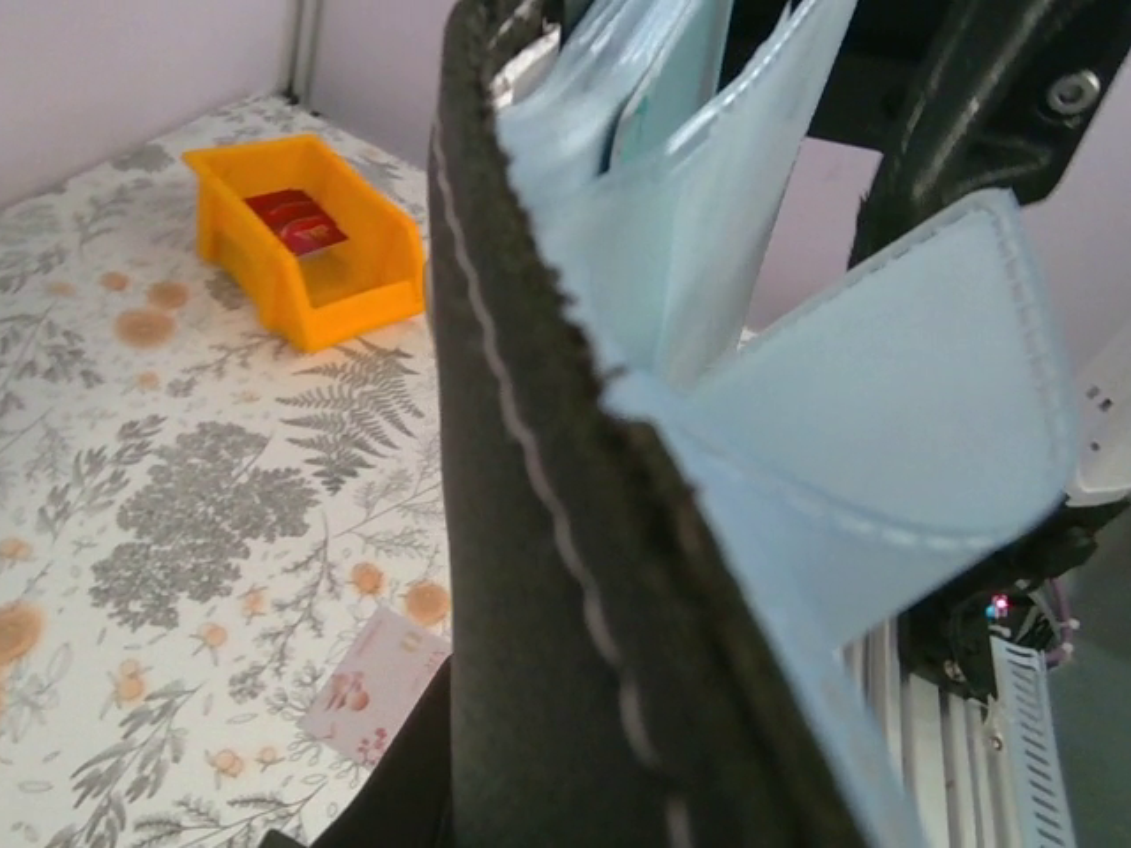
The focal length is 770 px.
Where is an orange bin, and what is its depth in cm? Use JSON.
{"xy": [371, 272], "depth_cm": 63.3}
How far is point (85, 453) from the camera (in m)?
0.46
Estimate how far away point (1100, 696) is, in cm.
57.7
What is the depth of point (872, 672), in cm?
53.1
